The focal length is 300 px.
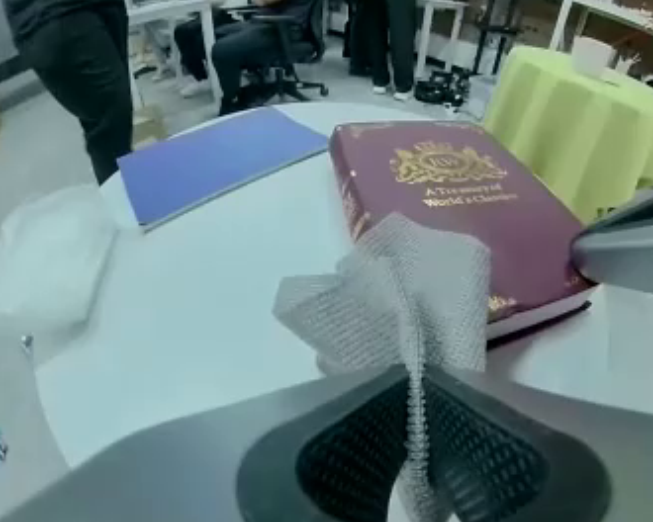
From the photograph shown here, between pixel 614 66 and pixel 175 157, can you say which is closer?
pixel 175 157

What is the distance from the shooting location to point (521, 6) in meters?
1.591

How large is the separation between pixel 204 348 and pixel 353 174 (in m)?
0.150

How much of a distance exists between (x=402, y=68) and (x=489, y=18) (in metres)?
0.952

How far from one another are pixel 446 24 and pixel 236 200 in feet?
10.615

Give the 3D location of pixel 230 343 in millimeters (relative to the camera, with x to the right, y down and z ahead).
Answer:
(-58, 49, 183)

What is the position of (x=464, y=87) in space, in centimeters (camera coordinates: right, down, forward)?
(103.9, -138.3, 194.5)

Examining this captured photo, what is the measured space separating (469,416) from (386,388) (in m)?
0.028

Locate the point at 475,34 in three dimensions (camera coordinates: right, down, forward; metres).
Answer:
(1.291, -2.132, 2.063)

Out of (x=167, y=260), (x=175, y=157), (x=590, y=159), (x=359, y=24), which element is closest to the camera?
(x=167, y=260)

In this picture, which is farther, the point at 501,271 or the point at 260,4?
the point at 260,4

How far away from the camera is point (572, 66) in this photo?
48.6 cm

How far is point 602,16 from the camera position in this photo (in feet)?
3.663

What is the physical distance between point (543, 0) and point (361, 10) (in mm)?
1532

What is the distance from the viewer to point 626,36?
3.446 feet

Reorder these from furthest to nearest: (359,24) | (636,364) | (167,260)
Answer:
(359,24) > (167,260) > (636,364)

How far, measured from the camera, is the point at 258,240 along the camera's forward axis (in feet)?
0.770

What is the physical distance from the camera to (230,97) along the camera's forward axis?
164.1cm

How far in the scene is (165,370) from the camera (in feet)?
0.570

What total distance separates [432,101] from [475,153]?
2.150 m

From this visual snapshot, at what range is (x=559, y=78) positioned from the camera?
1.453 feet

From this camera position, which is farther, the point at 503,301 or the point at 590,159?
the point at 590,159

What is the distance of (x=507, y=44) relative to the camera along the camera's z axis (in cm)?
186.6
